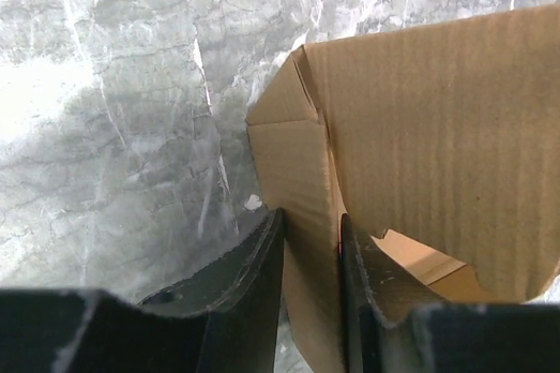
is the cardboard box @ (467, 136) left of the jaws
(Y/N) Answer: N
